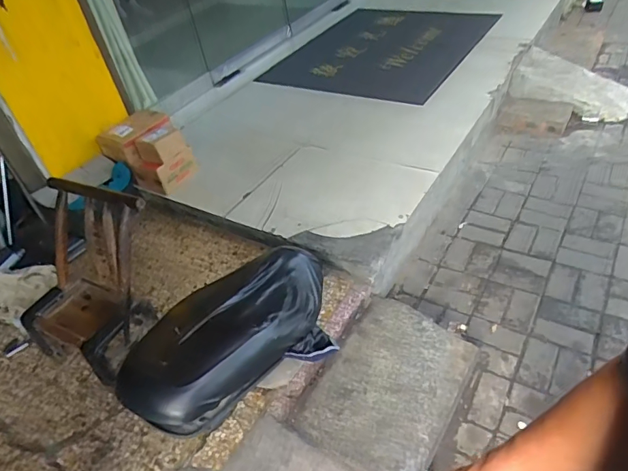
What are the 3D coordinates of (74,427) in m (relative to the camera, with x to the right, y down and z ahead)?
(-0.761, 0.610, 1.451)

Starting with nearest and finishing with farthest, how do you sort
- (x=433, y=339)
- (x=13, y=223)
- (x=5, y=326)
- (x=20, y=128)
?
1. (x=433, y=339)
2. (x=5, y=326)
3. (x=20, y=128)
4. (x=13, y=223)

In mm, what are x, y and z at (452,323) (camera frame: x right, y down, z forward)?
(546, 348, 1798)

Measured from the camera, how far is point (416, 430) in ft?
4.448

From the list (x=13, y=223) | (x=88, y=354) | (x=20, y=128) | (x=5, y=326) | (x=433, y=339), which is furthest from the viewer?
(x=13, y=223)

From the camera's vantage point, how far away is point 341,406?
1.431 metres

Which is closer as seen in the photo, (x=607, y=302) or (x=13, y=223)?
(x=607, y=302)

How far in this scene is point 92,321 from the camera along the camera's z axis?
4.961 ft

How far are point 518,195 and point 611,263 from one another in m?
0.674

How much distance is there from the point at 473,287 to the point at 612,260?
67.3 cm

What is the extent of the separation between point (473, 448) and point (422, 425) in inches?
7.70

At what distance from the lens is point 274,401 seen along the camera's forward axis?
1438 mm

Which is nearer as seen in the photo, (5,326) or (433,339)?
(433,339)

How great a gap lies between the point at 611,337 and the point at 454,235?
2.646 feet

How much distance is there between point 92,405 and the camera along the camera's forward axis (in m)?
1.492

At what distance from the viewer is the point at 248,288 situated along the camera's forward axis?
129.0cm

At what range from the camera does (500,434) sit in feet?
4.753

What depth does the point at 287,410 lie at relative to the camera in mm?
1427

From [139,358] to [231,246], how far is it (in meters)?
1.020

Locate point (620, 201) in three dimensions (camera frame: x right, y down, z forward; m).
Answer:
(1.640, -0.180, 2.439)

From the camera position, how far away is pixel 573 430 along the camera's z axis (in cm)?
44.2

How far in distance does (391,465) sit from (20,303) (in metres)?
1.476

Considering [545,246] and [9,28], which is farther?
[545,246]
